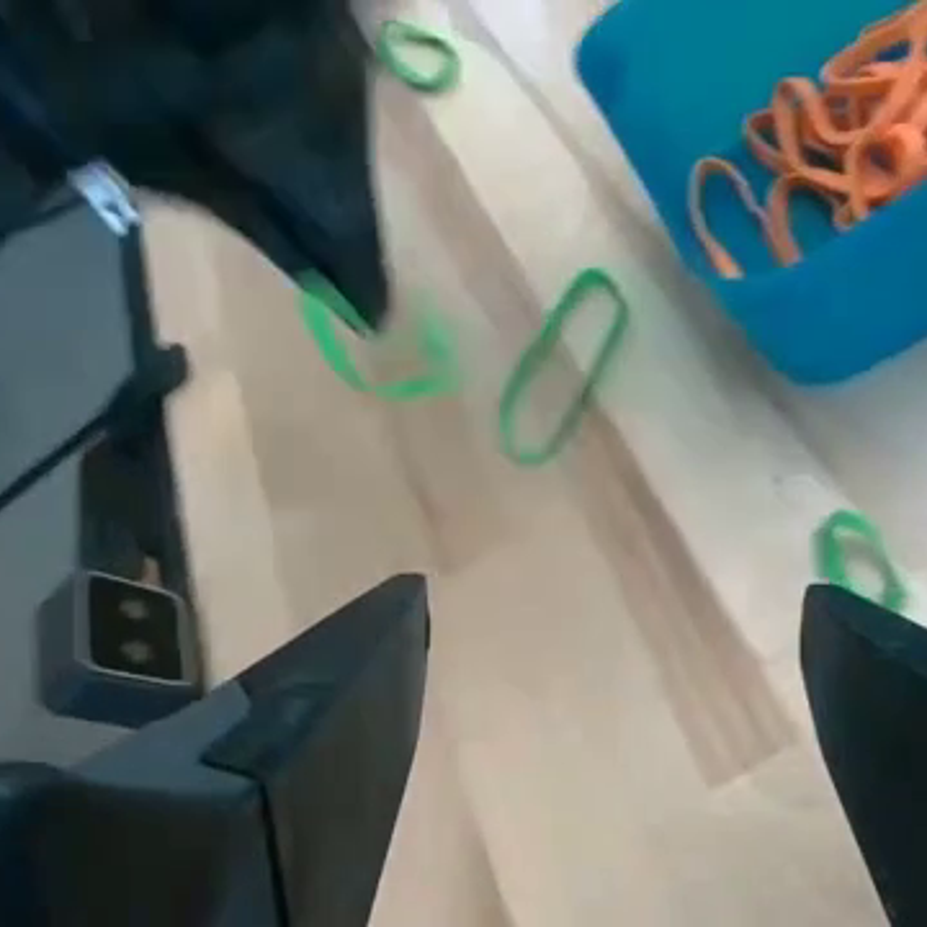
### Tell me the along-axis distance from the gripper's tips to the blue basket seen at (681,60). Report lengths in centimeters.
Something like 20.5 cm.

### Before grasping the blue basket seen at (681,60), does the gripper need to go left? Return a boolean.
False

